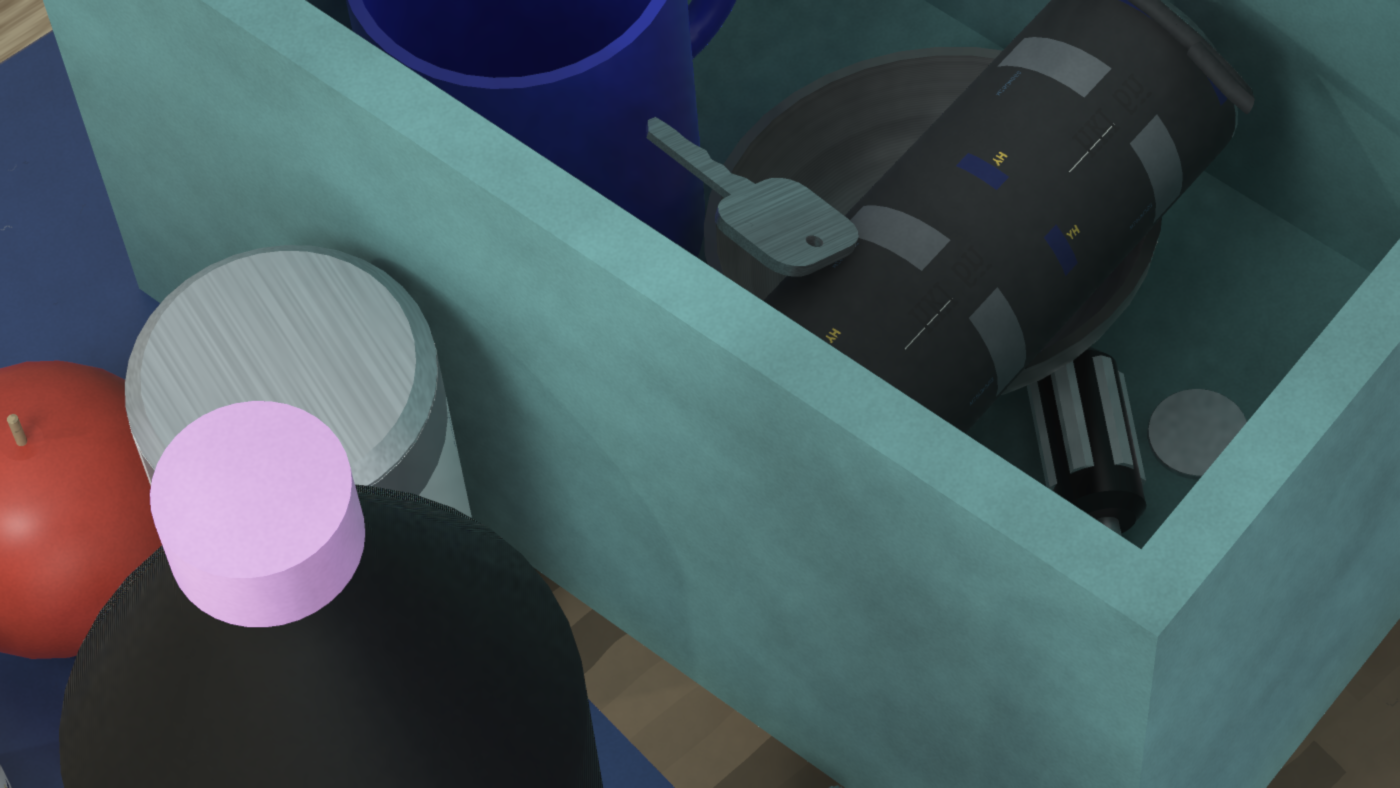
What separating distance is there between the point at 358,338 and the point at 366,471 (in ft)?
0.102

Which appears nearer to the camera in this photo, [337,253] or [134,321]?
[337,253]

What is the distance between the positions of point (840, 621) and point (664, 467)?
0.049 meters

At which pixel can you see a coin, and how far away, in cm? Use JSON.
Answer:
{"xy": [1193, 430], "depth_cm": 90.7}

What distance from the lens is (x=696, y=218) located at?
0.929m

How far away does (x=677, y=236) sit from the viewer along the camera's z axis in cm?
91.8

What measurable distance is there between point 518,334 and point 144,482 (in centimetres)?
11.1

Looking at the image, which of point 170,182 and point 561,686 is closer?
point 561,686

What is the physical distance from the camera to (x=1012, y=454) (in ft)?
2.981

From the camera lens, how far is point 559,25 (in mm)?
937

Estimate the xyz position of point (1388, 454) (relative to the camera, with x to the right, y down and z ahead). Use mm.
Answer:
(141, 12, 774)

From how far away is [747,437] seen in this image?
2.485 ft

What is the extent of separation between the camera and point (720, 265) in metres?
0.904

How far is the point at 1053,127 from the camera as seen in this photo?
0.844 meters

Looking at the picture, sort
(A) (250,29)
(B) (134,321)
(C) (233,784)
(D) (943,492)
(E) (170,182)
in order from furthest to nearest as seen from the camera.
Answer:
1. (B) (134,321)
2. (E) (170,182)
3. (A) (250,29)
4. (D) (943,492)
5. (C) (233,784)

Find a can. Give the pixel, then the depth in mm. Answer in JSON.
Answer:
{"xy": [1016, 205], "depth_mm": 835}

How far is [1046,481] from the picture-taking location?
2.921 ft

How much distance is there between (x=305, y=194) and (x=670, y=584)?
120 mm

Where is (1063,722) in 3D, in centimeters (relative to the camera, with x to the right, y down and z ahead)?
(7.3, 6.6, 75.6)
